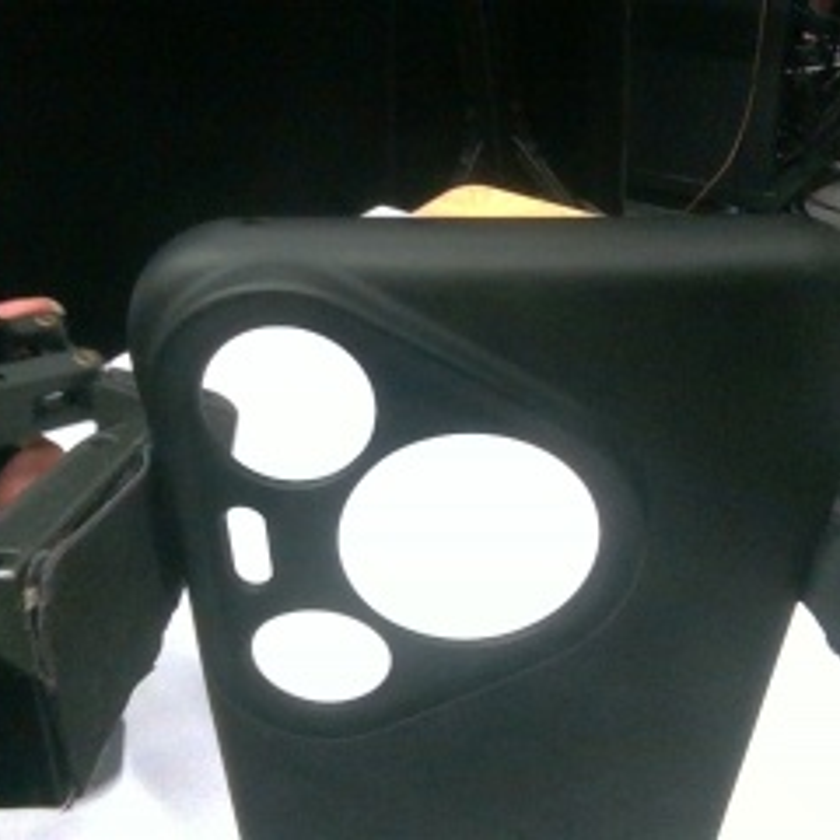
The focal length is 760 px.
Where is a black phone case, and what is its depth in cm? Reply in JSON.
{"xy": [659, 344], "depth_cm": 7.3}
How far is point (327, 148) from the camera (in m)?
1.337
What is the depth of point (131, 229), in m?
1.085
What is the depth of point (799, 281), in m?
0.071
